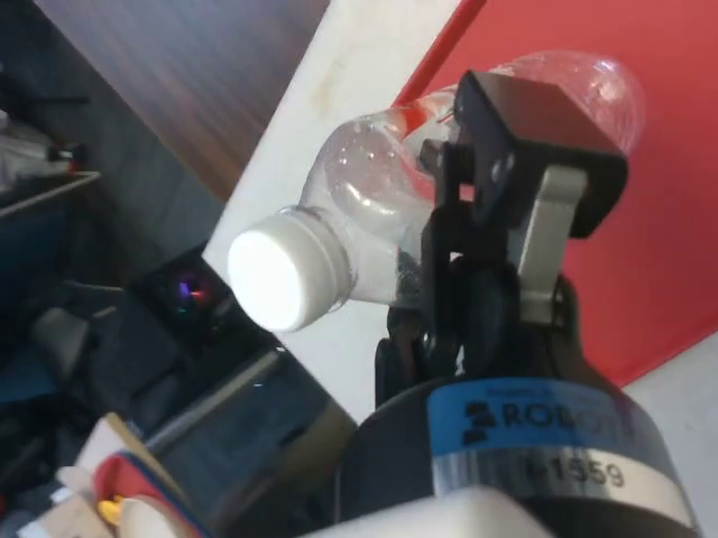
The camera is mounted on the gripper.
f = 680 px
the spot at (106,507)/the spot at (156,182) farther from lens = the spot at (156,182)
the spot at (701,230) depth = 42 cm
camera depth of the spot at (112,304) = 232 cm
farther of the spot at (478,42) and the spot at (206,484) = the spot at (206,484)
